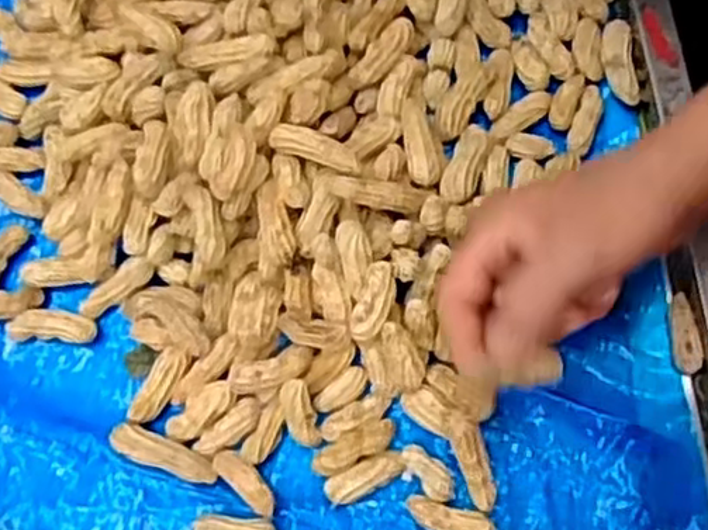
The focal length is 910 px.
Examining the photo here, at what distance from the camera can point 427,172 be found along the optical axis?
46.3 centimetres

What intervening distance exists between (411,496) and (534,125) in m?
0.201

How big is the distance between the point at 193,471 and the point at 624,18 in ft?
1.056

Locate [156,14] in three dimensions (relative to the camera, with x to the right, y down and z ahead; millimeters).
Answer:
(-103, -132, 478)

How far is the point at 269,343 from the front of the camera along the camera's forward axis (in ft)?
1.462

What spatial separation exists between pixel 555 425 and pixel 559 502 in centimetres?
3.6

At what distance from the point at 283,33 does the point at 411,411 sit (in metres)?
0.205

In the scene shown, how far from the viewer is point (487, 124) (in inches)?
19.01

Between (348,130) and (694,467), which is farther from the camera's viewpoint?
(348,130)

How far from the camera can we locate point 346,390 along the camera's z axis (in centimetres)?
44.9

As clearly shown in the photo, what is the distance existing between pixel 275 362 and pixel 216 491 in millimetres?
68

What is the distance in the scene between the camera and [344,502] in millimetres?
433

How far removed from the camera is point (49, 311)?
1.544ft

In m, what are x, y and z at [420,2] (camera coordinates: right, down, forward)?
(0.036, -0.143, 0.487)

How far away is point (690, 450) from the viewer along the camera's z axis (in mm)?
429

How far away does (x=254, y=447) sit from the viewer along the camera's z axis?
44.6cm

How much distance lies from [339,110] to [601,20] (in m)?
0.151

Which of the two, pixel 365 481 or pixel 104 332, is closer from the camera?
pixel 365 481

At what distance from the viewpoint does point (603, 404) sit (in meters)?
0.438

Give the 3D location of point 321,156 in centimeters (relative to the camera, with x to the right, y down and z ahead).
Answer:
(-1.6, -5.4, 45.3)
